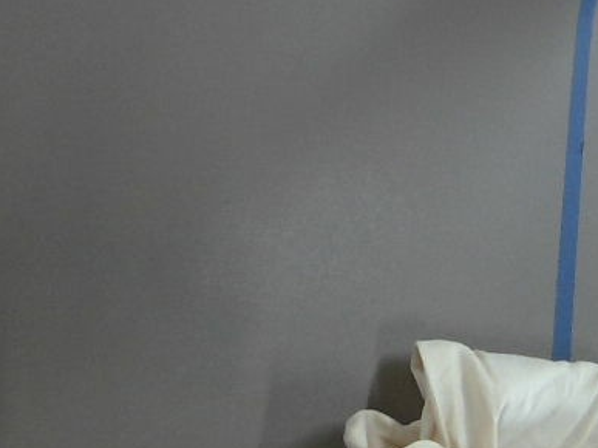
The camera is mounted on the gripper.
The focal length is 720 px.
Question: Does the camera see the point at (116,79) at a greater distance than the point at (416,218)? (Y/N)
Answer: N

Question: Need depth of the point at (430,359) from the camera.
Answer: Around 246 millimetres

Question: Am I right that the point at (84,269) is closer to the camera than the point at (275,241), or not? (Y/N)
Answer: Y

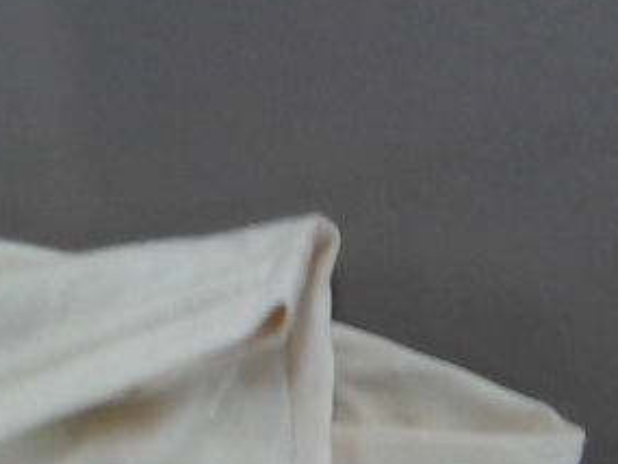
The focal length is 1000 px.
Question: Does the camera see the point at (22,81) at a greater distance than the point at (484,449)? (Y/N)
Answer: Y

Question: Need depth of the point at (319,174) from the camera.
Answer: Around 223 millimetres

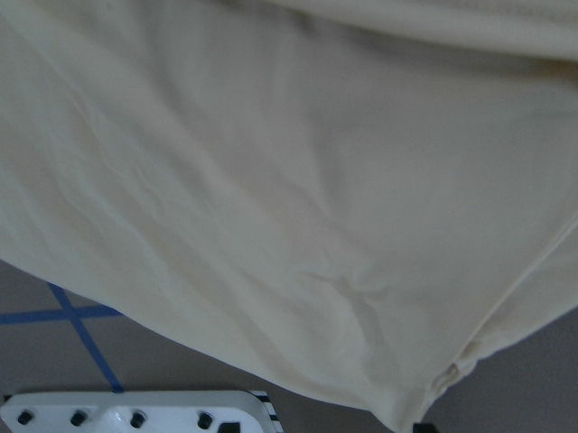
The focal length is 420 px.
Question: Need depth of the point at (8,215) from the camera.
Answer: Around 302 millimetres

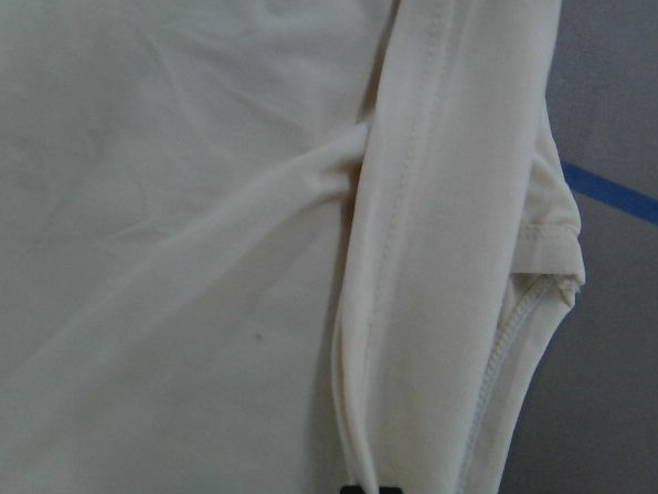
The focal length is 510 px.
Question: Need depth of the point at (406,107) from the camera.
Answer: Around 182 millimetres

